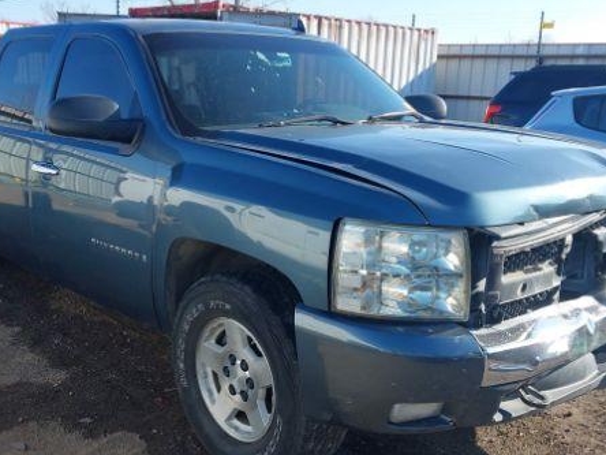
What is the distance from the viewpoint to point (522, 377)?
2.52 metres

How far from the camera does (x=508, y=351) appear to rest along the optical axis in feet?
8.14

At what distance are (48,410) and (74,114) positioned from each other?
1.54 m

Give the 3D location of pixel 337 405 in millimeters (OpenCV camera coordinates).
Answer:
(125, 638, 2535)

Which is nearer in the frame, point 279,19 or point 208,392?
point 208,392

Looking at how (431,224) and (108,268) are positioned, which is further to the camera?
(108,268)

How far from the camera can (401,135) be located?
3330 mm

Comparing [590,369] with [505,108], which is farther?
[505,108]

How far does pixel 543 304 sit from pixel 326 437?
1.00m

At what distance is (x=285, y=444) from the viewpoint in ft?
9.10

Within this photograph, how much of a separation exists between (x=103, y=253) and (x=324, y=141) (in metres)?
1.37

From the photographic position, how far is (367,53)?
1572cm

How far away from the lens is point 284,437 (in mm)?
2761

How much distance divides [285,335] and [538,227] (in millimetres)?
1026

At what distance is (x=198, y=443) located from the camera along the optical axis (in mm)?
3323

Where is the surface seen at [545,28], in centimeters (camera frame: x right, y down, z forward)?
(574, -471, 1728)

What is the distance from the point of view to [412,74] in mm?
17218

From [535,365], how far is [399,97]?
7.69 ft

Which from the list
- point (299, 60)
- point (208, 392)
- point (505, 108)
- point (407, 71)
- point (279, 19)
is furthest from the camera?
point (407, 71)

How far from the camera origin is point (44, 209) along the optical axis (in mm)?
4077

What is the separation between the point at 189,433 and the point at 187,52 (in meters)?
1.93

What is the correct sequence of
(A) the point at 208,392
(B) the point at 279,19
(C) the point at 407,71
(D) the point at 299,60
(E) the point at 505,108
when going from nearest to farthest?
(A) the point at 208,392
(D) the point at 299,60
(E) the point at 505,108
(B) the point at 279,19
(C) the point at 407,71

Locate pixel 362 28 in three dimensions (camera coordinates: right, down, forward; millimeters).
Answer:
(1257, -4231, 15383)
